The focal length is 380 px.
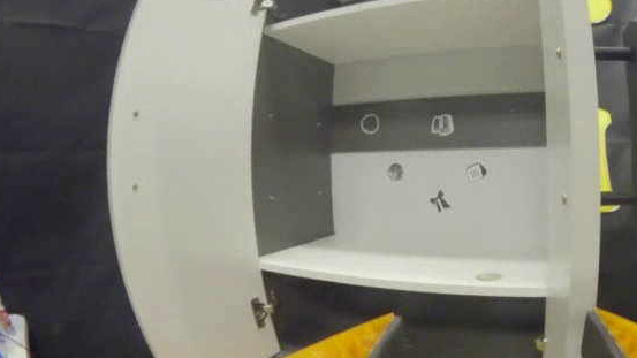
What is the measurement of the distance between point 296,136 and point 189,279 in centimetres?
37.9

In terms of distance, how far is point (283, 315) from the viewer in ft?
2.286

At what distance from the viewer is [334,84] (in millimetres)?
844

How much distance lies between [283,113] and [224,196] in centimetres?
22.6

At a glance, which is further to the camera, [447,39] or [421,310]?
[421,310]

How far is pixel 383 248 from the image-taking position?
73.2 cm

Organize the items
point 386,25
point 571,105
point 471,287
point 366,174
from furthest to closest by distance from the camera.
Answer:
point 366,174 > point 386,25 > point 471,287 > point 571,105

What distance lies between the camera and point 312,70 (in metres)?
0.775

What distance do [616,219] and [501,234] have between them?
0.338 meters

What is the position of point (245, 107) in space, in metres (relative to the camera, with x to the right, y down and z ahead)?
(-0.132, -0.132, 0.623)

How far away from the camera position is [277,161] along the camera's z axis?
0.708 m

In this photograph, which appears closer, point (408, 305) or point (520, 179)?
point (520, 179)

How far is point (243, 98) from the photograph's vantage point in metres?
0.617

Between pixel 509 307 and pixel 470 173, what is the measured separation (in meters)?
0.371

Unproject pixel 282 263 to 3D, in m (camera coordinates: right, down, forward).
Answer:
(-0.071, 0.162, 0.640)

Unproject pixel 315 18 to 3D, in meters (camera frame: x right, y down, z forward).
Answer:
(-0.029, -0.299, 0.579)

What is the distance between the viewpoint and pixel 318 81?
798 millimetres

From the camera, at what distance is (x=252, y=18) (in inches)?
23.56

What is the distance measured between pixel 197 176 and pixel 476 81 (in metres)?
0.544

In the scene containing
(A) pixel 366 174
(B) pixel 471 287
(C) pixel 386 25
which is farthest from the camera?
(A) pixel 366 174

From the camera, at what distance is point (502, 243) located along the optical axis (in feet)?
2.075

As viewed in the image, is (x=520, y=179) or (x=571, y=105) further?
(x=520, y=179)

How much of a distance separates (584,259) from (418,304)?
752mm
